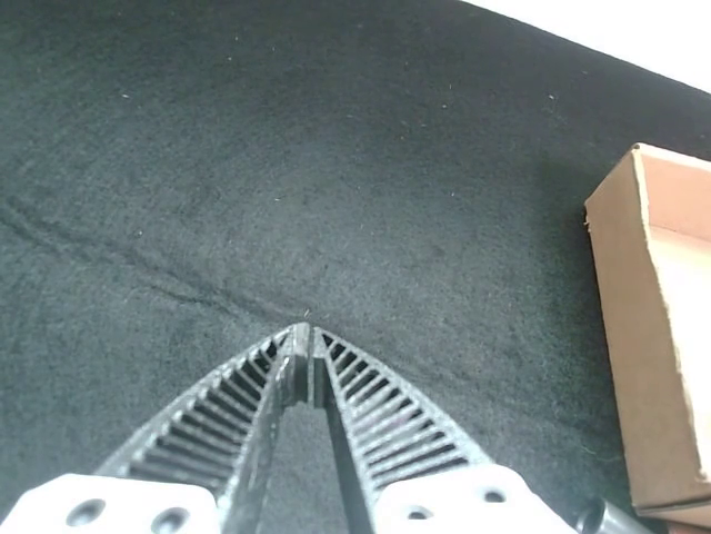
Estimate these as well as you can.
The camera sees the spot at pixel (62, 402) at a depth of 14.1 cm.
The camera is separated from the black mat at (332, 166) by 21.5 cm.
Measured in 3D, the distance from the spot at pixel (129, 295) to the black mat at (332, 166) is 9.7 cm.
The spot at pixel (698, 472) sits 13.7 cm from the camera.
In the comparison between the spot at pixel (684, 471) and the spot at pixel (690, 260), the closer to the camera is the spot at pixel (684, 471).
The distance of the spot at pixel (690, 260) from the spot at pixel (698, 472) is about 12.9 cm.
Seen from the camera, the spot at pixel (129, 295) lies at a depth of 16.2 cm.
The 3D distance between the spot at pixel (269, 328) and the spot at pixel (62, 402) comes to 6.2 cm.
